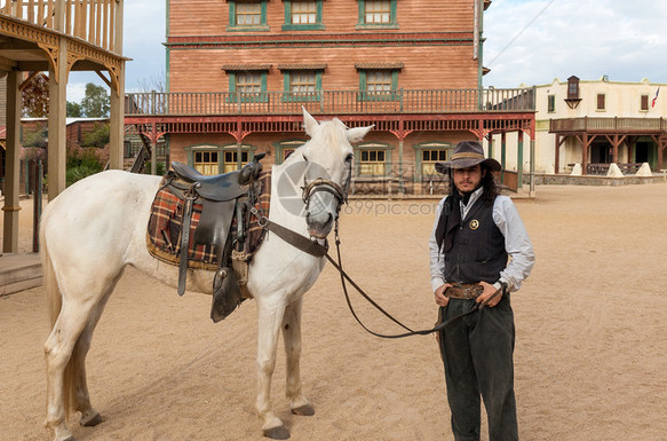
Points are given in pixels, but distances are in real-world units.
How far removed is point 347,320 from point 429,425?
8.98 feet

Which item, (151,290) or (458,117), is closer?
(151,290)

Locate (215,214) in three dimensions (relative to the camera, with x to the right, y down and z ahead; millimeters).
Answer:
(-769, -43, 3806)

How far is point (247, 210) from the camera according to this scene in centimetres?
380

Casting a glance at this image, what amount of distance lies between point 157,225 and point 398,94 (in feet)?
66.4

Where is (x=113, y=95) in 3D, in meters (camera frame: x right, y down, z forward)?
(-3.53, -2.03, 9.34)

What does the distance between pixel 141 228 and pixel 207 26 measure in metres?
22.6

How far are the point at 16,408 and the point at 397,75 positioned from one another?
2155cm

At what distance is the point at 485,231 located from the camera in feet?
10.1

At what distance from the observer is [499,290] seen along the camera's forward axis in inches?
117

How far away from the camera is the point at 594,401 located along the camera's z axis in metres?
4.30

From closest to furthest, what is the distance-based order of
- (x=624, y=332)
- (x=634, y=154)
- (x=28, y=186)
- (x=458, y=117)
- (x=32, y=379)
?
(x=32, y=379) → (x=624, y=332) → (x=458, y=117) → (x=28, y=186) → (x=634, y=154)

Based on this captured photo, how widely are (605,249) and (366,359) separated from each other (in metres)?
7.56

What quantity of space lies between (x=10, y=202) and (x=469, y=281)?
879cm

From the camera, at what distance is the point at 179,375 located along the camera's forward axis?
505 cm

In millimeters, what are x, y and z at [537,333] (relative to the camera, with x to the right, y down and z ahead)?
(2144, 1185, 5966)

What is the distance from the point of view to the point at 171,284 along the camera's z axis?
4.02 metres

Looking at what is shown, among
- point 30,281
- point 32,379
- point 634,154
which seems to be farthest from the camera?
point 634,154

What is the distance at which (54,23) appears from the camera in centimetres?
803

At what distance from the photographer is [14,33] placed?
22.8 feet

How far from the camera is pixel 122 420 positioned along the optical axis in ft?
13.7

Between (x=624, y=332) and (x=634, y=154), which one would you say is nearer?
(x=624, y=332)

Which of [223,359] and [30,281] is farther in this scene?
[30,281]
